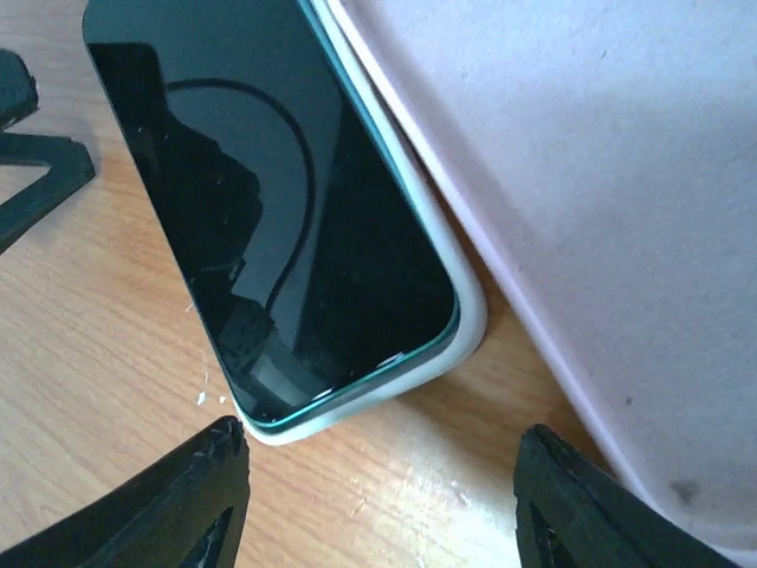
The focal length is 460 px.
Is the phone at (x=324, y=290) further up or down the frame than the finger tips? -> up
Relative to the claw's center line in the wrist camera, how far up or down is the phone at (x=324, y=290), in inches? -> 0.7 up
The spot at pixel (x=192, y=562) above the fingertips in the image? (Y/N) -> N
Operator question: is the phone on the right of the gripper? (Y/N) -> N
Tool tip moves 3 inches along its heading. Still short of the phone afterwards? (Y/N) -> N
